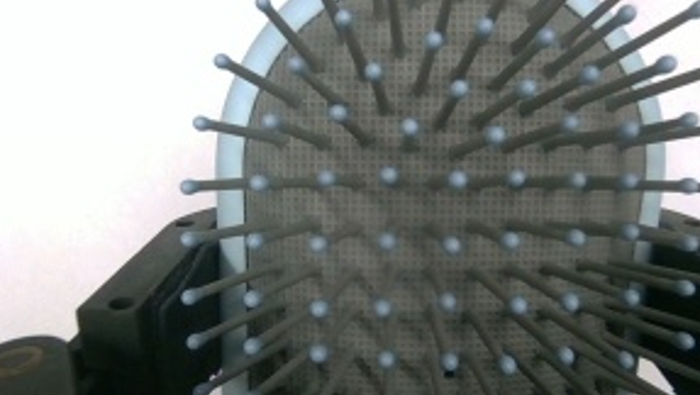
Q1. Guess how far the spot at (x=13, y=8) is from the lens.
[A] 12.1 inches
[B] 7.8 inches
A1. B

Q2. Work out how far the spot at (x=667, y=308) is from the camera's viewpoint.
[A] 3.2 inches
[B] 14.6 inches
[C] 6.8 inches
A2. A

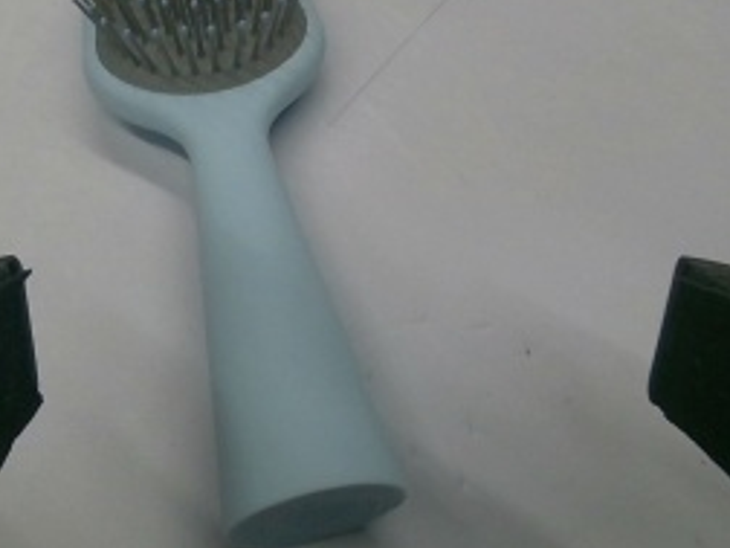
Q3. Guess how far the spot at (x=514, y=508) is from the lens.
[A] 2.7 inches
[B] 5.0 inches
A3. B

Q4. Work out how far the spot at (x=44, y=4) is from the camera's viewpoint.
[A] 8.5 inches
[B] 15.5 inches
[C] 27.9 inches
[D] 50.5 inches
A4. A

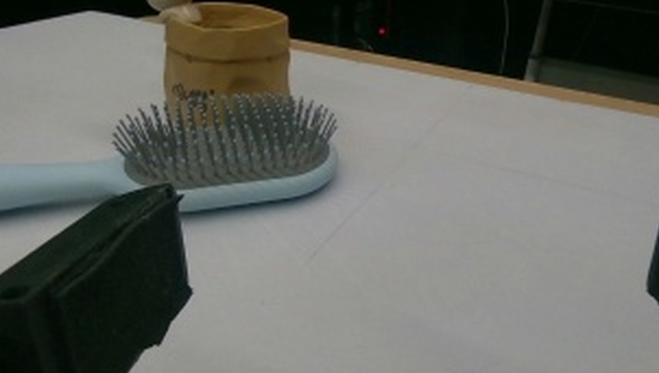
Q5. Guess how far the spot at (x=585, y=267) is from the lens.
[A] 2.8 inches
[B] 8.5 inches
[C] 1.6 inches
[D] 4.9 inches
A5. B

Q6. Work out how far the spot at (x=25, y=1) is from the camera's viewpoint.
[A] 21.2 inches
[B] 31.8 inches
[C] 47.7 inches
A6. C

